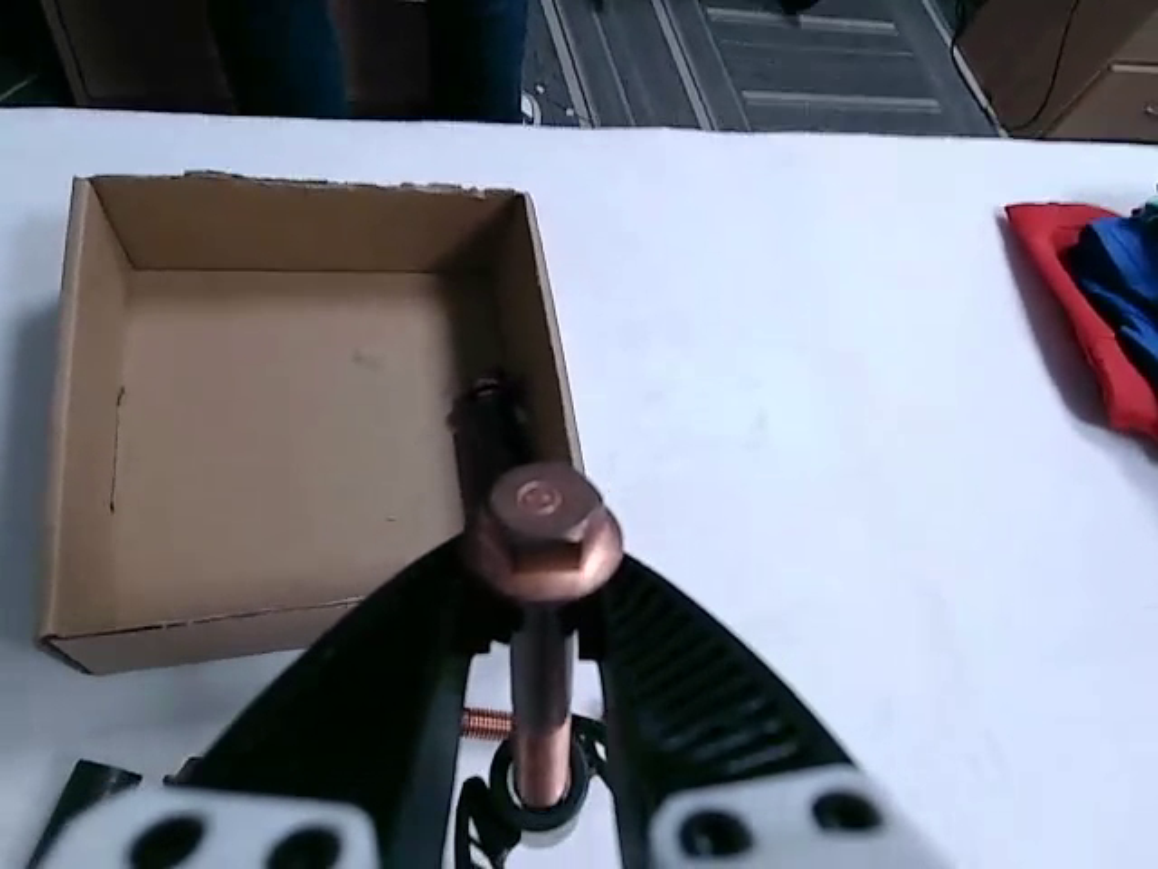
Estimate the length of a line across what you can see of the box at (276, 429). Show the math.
Physical span ≈ 16.9 cm
Edges: (54, 417), (576, 446)
Span in pixels = √((576 − 54)² + (446 − 417)²) = 523 px
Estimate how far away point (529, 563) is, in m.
0.107
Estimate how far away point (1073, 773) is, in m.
0.329
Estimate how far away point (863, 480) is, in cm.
37.5
